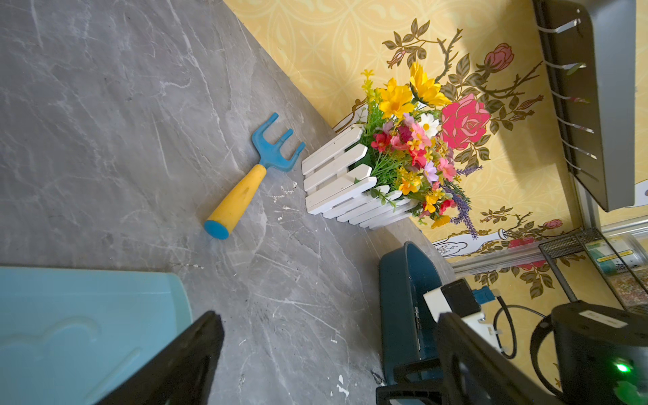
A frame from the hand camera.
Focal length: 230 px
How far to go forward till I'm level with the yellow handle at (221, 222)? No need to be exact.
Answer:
Estimated 117 millimeters.
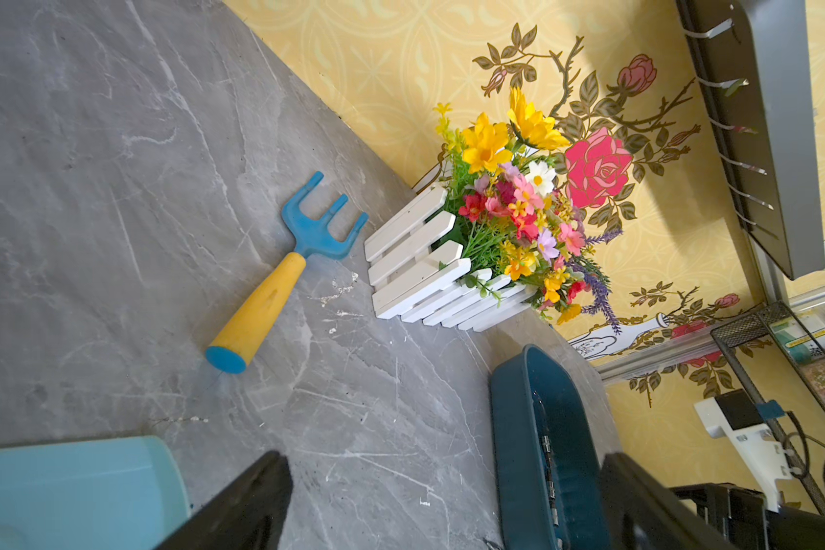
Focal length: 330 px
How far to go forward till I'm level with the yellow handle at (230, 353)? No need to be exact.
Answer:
Estimated 100 millimeters.
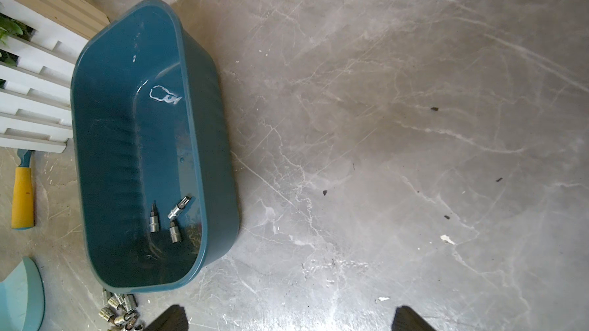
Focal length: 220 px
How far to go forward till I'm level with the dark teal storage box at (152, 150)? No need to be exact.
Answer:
Estimated 215 millimeters.
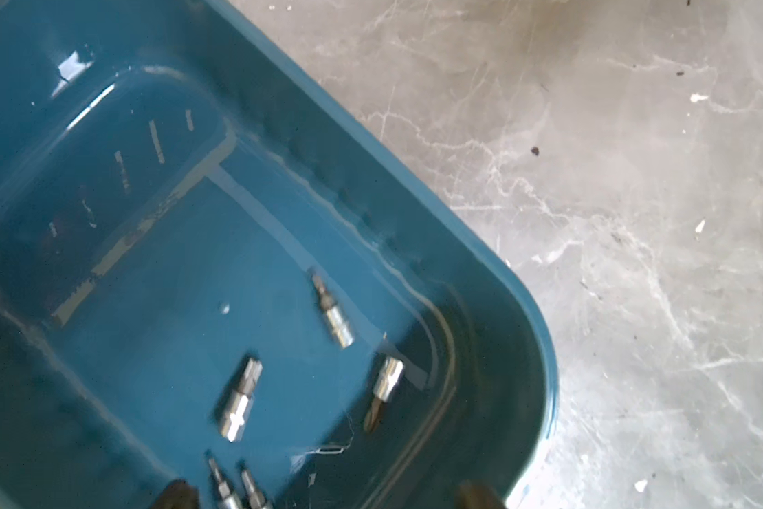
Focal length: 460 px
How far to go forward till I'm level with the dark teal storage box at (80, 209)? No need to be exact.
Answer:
Estimated 138 millimeters.
